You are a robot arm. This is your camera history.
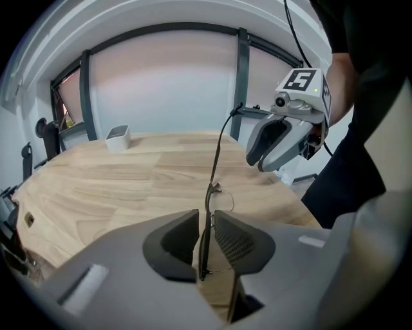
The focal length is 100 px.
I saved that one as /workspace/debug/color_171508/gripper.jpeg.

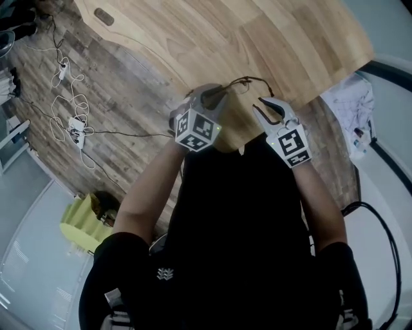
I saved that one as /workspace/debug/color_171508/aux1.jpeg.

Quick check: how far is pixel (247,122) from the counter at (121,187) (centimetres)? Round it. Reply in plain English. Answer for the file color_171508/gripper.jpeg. The Euclidean distance from pixel (247,122) to the counter at (121,187) measures 120cm.
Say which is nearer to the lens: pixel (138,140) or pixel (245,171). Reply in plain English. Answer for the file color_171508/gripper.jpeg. Measured from the camera, the closer of pixel (138,140) and pixel (245,171) is pixel (245,171).
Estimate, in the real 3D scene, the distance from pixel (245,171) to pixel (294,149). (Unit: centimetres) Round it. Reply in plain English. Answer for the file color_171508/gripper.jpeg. The distance separating pixel (245,171) and pixel (294,149) is roughly 15cm.
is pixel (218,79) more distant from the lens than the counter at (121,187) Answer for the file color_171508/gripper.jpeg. yes
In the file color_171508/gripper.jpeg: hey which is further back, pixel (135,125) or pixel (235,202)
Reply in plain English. Out of pixel (135,125) and pixel (235,202), the one further from the camera is pixel (135,125).
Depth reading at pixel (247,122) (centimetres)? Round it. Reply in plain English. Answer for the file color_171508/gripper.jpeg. Looking through the camera, pixel (247,122) is about 103cm away.
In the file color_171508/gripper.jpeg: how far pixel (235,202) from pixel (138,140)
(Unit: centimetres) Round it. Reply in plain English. The straight-line distance between pixel (235,202) and pixel (138,140) is 53cm.
